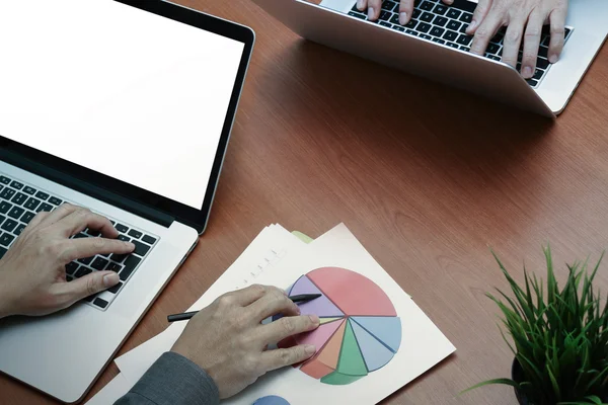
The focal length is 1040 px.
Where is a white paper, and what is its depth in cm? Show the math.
Pixel: (228, 281)
Opposite edges: (121, 373), (289, 233)
Apparent size = √((289 - 121)² + (373 - 233)²) = 219 px
True size ≈ 24.2 cm
Distance from the camera = focal length × true size / apparent size = 1040 × 24.2 / 219 = 114.9 cm
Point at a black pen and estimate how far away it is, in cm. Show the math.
Pixel: (293, 298)
Opposite edges: (167, 318), (319, 296)
Apparent size = √((319 - 167)² + (318 - 296)²) = 154 px
True size ≈ 16.4 cm
Distance from the camera = focal length × true size / apparent size = 1040 × 16.4 / 154 = 110.8 cm
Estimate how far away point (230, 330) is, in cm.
107.8
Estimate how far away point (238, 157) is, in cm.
125.2
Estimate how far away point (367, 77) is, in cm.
129.9
